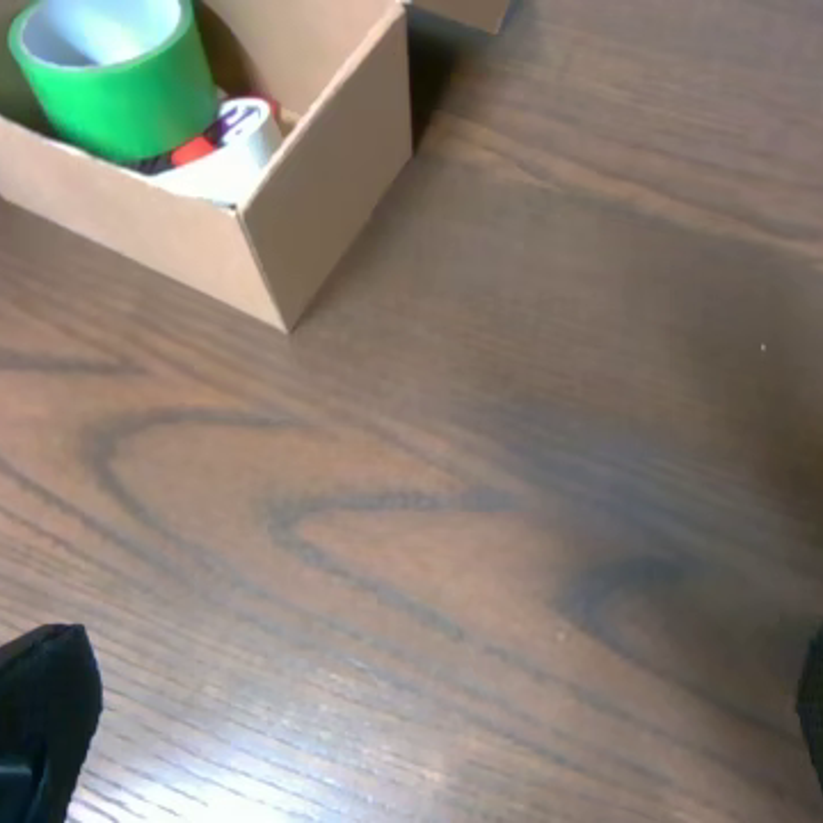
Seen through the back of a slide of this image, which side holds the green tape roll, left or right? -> right
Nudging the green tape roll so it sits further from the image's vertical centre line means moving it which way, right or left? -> left
